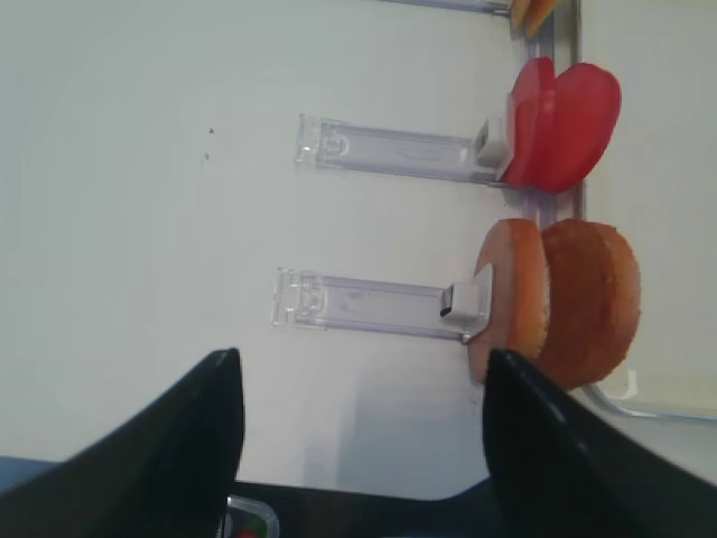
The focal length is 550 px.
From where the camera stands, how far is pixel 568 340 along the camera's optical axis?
11.83 inches

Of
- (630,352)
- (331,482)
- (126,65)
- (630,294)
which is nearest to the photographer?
(630,294)

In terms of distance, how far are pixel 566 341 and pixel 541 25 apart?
0.267 m

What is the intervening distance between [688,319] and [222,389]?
369 millimetres

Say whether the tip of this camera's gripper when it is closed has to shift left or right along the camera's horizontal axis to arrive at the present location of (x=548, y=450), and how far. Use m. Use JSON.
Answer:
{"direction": "right", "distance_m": 0.029}

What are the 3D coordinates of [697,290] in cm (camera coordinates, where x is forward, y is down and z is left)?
(38.0, 3.2, -23.1)

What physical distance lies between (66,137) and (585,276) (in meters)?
0.351

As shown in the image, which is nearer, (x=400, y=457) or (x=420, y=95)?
(x=400, y=457)

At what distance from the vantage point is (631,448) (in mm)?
80

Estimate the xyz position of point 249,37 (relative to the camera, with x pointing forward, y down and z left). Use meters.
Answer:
(0.422, -0.158, 0.085)

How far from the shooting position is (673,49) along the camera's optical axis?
438mm

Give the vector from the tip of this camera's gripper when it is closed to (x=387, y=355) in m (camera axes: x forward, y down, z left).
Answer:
(0.234, 0.044, -0.017)

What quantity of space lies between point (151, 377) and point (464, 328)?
0.646 ft

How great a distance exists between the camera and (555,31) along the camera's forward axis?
0.437 meters

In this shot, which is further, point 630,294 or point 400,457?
point 400,457

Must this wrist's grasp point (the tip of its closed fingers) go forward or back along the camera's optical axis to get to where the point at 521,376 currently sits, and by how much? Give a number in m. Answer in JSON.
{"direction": "back", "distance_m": 0.019}

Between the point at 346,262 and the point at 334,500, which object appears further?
the point at 346,262

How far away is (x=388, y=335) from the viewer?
1.176ft

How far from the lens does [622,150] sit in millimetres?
408

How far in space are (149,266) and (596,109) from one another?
29.8 cm

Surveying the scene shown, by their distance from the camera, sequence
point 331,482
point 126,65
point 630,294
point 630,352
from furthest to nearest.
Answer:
point 126,65
point 630,352
point 331,482
point 630,294

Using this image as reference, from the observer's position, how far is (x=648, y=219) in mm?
393

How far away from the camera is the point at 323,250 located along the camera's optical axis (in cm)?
37.3

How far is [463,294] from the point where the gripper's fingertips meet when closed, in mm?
215

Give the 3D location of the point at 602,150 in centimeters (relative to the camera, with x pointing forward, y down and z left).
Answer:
(33.1, -5.6, -14.5)

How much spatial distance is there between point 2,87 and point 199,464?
0.410 meters

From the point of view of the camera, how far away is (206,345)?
1.147 feet
